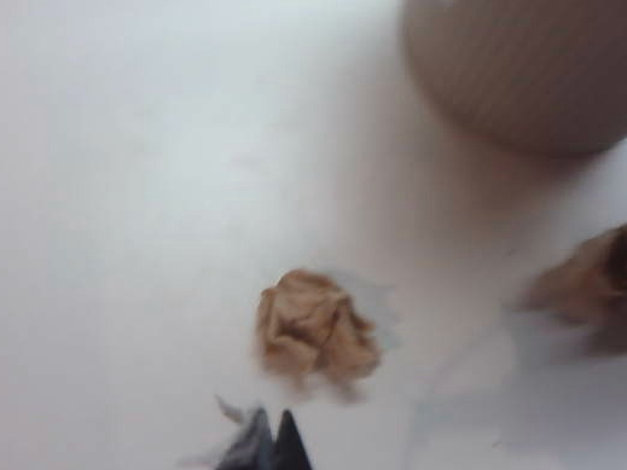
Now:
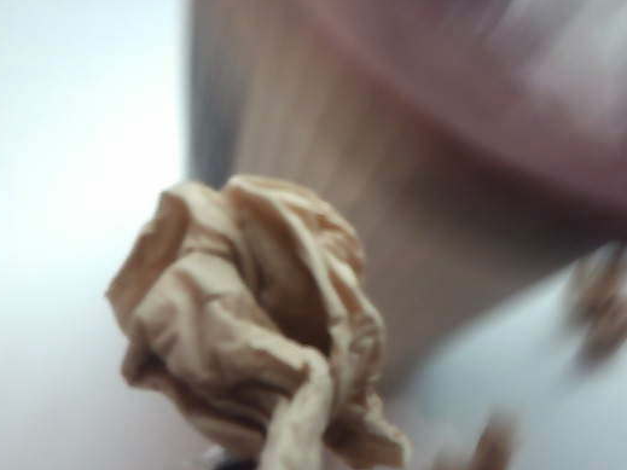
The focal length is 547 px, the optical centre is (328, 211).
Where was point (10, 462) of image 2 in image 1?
[257, 153]
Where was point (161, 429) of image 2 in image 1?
[370, 158]
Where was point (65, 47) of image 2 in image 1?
out of view
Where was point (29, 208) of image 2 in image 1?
out of view
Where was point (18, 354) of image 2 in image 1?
[266, 78]
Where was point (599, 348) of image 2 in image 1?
out of view
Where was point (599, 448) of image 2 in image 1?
out of view
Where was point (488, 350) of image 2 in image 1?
out of view
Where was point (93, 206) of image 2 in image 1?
out of view
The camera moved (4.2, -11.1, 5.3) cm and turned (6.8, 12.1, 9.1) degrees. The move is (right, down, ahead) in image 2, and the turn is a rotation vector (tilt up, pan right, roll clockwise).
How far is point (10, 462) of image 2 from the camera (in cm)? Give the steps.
In image 1: (257, 153)
Lens distortion: small
Corrected for the turn = (257, 153) rotated by (-6.8, -12.1, -9.1) degrees = (132, 239)
Shift in y = 239 - 462 = -223 px
Pixels from centre = 239 - 211 = 28 px
Depth = (focal length * move down - pixels from centre * move ahead) / shift = (547 * (-11.1) - 28 * 5.3) / (-223) = (-6071.7 - 148.4) / (-223) = -6220.1 / (-223) = 27.9 cm
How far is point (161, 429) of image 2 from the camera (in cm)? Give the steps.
In image 1: (370, 158)
Lens distortion: small
Corrected for the turn = (370, 158) rotated by (-6.8, -12.1, -9.1) degrees = (251, 226)
Shift in y = 226 - 429 = -203 px
Pixels from centre = 226 - 211 = 15 px
Depth = (focal length * move down - pixels from centre * move ahead) / shift = (547 * (-11.1) - 15 * 5.3) / (-203) = (-6071.7 - 79.5) / (-203) = -6151.2 / (-203) = 30.3 cm
